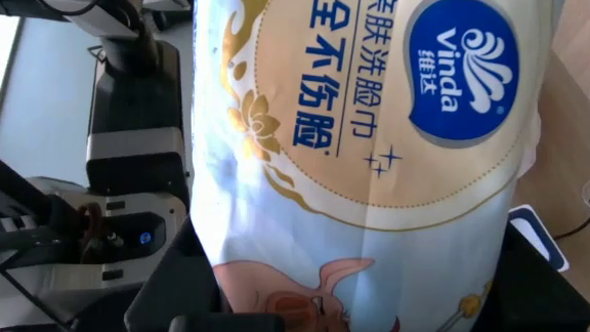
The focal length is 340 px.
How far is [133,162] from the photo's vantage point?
0.547m

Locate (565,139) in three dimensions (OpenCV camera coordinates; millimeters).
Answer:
(473, -46, 572)

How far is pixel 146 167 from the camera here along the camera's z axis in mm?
556

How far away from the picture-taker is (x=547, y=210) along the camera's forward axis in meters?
0.515

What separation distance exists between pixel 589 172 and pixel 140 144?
0.744m

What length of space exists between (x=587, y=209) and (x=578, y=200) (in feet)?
0.058

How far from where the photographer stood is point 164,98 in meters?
0.611

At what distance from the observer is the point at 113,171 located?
1.783 ft

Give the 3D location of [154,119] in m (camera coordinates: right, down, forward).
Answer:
(-0.244, -0.081, 0.589)

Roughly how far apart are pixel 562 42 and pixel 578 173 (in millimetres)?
261

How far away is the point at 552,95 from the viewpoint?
2.032 ft

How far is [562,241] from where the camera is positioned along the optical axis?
491 mm

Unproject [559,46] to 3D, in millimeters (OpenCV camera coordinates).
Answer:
(501, -226, 622)

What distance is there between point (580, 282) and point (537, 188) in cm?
14.8

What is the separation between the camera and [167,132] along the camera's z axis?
578 mm

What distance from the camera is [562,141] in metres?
0.570
